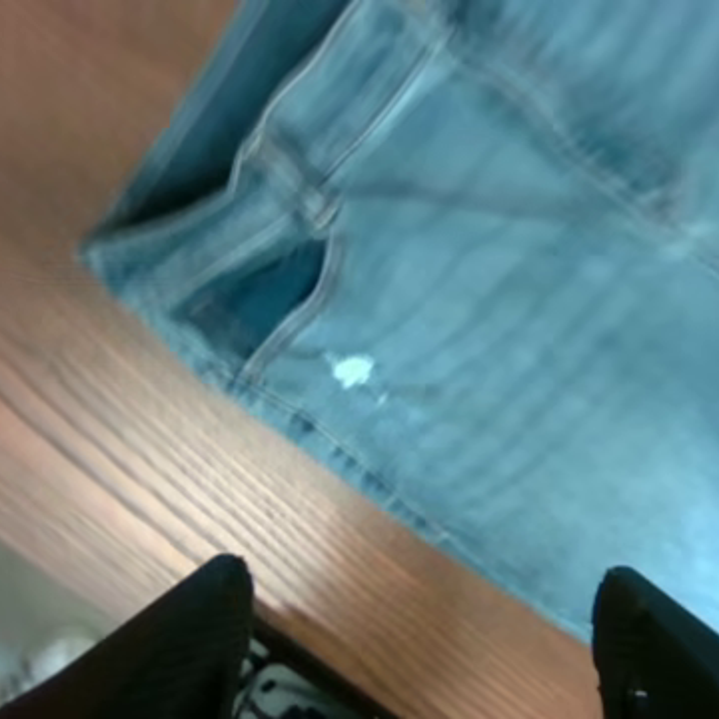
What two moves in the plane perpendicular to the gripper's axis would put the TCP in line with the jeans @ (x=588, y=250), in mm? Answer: right 85 millimeters, then down 26 millimeters
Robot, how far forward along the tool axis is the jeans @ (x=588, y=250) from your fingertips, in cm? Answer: about 26.2 centimeters
